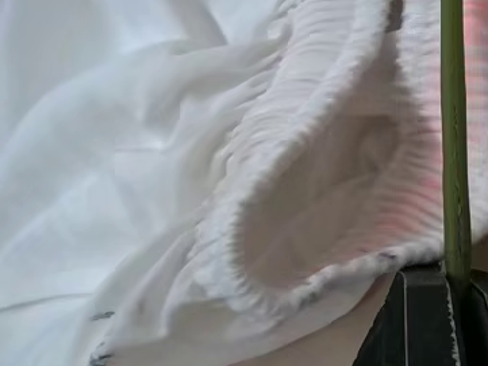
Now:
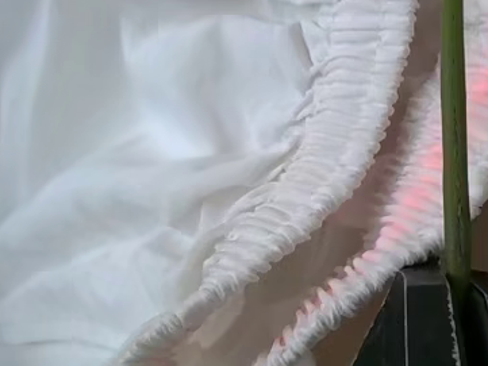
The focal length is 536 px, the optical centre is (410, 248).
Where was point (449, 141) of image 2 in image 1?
on the gripper
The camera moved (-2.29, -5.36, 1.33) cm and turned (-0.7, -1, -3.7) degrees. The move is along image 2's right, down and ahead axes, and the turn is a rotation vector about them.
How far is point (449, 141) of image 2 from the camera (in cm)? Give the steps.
Match in image 1: it moves with the camera, so can't triangulate
Depth ≈ 8.1 cm
